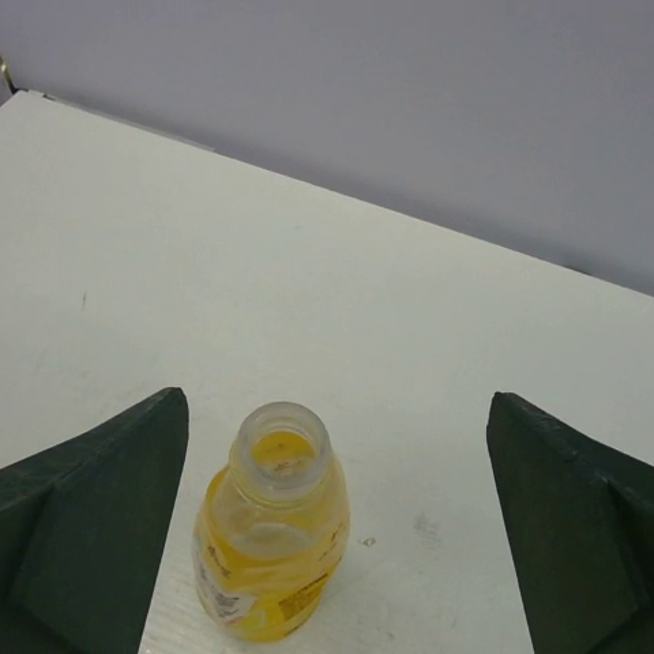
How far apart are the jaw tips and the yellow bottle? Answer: 0.070 meters
